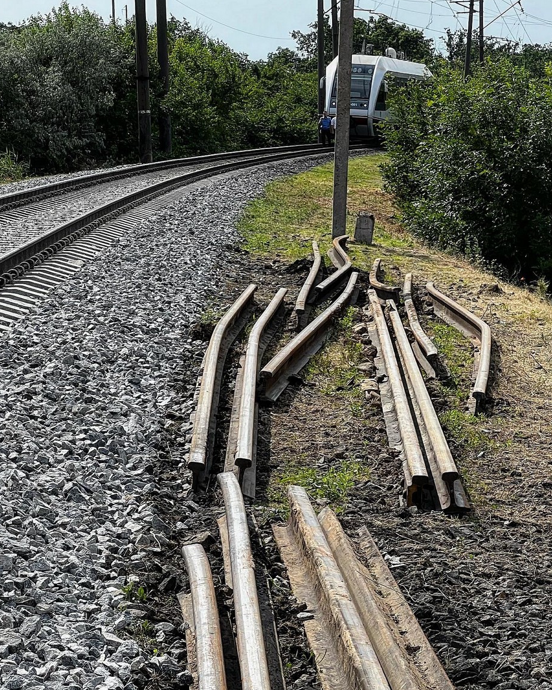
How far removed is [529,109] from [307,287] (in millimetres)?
8139

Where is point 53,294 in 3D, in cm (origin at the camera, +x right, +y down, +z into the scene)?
(-241, -54, 894)

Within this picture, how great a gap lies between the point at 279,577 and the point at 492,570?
3.92ft

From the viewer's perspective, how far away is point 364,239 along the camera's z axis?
1487cm

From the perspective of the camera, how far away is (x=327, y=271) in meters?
12.0

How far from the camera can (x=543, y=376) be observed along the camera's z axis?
8511 millimetres

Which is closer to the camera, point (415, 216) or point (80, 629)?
point (80, 629)

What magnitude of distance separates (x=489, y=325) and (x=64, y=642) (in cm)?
774

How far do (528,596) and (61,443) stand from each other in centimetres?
301

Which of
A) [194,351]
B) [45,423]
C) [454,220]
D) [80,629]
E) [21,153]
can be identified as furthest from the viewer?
[21,153]

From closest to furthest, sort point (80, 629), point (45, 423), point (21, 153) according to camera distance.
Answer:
point (80, 629)
point (45, 423)
point (21, 153)

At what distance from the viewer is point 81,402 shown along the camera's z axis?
241 inches

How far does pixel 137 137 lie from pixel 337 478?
3056 cm

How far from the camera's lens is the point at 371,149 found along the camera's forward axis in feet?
117

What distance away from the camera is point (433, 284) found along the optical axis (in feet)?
39.3

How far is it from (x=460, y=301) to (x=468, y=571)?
7.32m

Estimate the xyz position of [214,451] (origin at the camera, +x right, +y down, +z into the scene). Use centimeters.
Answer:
(-44, 77, 594)

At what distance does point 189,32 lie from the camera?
5791 cm

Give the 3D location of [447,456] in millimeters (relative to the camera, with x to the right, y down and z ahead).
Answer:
(1182, 767, 5676)

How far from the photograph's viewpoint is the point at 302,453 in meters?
6.27

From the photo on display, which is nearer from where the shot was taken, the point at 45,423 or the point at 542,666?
the point at 542,666

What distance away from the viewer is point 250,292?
32.3 feet

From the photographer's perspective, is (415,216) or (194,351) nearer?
(194,351)
